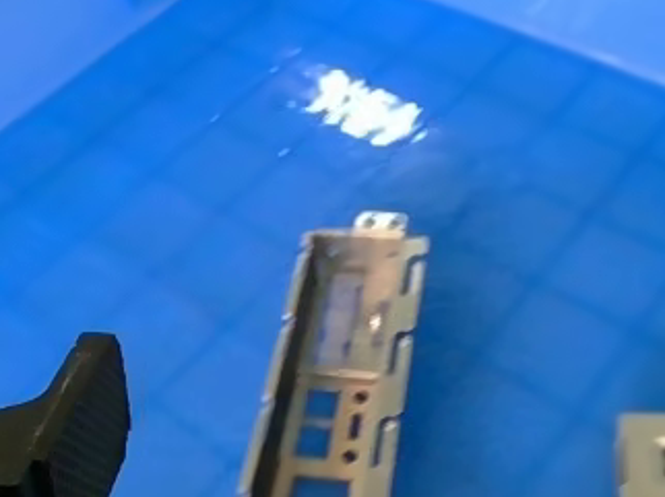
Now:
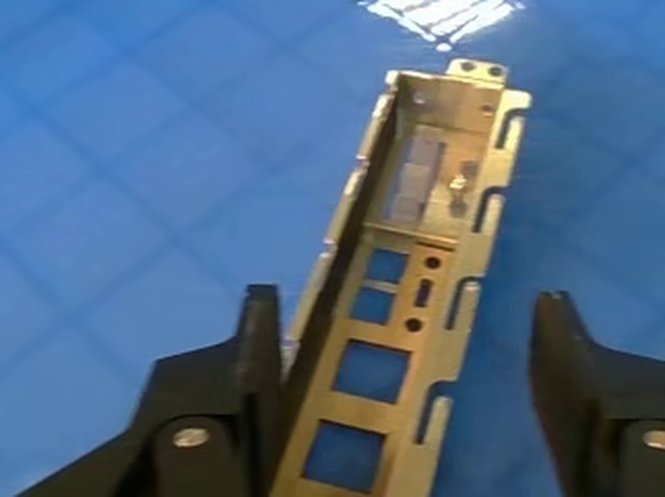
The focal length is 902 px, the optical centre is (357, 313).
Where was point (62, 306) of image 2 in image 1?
hidden
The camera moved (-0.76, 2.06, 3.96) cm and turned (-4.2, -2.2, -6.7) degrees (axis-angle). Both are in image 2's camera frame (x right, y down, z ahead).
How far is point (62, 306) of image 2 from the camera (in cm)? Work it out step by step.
Match in image 1: hidden, so can't triangulate
Depth ≈ 25.9 cm
